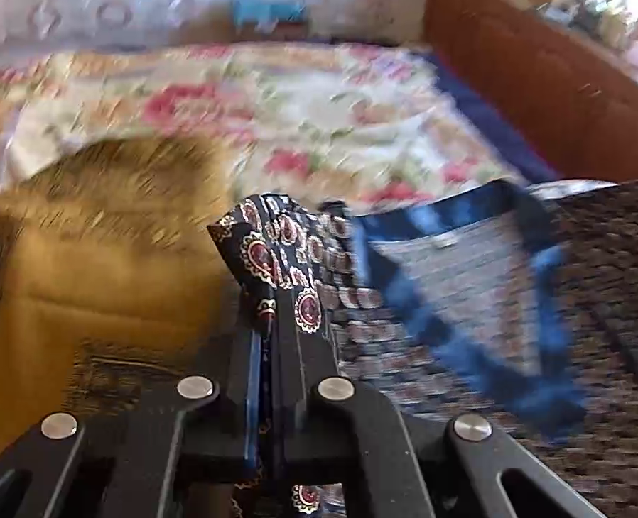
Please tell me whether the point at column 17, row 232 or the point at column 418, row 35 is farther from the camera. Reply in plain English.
The point at column 418, row 35 is the farther one.

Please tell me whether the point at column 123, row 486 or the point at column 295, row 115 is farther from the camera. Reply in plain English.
The point at column 295, row 115 is the farther one.

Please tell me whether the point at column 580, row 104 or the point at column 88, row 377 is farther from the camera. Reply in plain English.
The point at column 580, row 104 is the farther one.

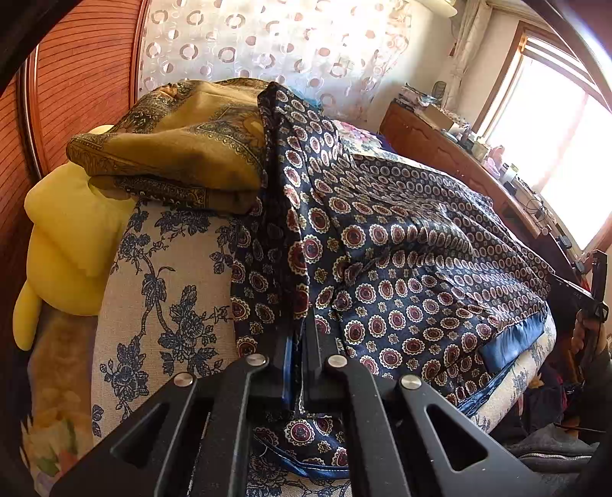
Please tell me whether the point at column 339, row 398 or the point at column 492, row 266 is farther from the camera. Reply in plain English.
The point at column 492, row 266 is the farther one.

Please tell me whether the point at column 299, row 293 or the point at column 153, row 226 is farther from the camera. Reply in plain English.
The point at column 153, row 226 is the farther one.

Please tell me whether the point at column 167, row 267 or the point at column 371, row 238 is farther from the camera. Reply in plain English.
The point at column 371, row 238 is the farther one.

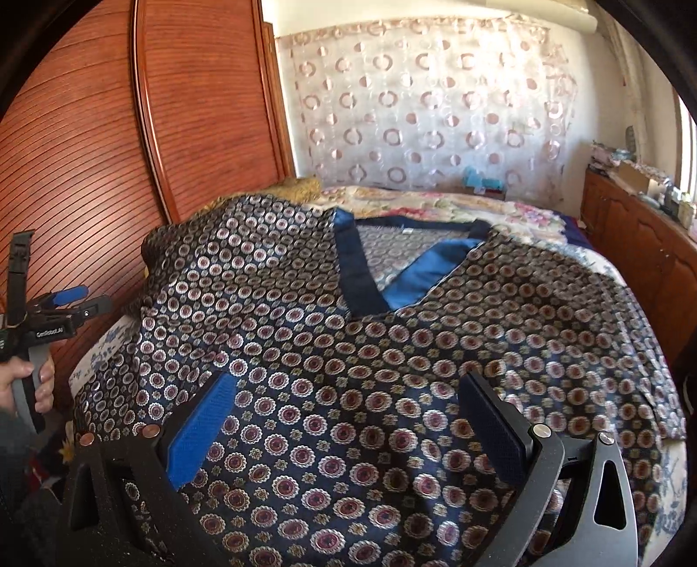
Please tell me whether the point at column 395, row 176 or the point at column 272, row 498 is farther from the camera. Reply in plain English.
The point at column 395, row 176 is the farther one.

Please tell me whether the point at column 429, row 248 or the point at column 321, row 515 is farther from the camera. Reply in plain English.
The point at column 429, row 248 is the farther one.

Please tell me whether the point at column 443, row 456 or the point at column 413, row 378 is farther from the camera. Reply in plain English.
The point at column 413, row 378 is the farther one.

